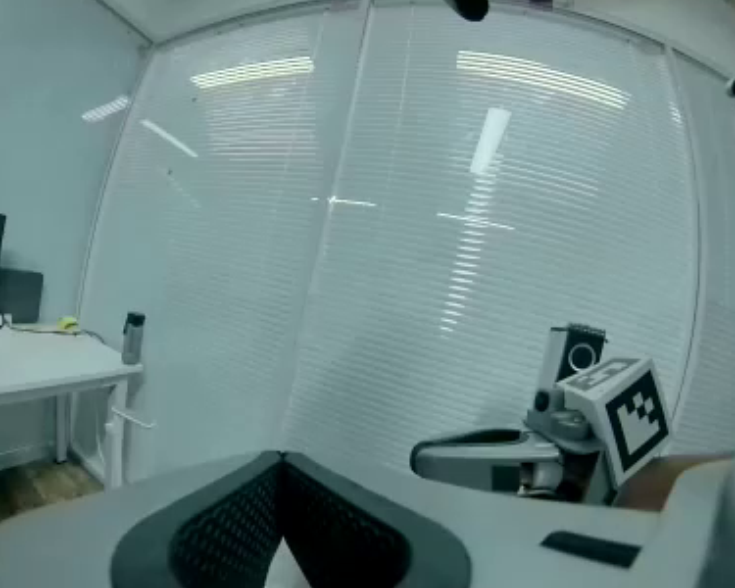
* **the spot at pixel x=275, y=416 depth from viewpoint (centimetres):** 86.9
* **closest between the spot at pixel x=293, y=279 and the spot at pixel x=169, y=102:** spot at pixel x=293, y=279
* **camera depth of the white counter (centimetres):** 55.1
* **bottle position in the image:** x=134, y=334
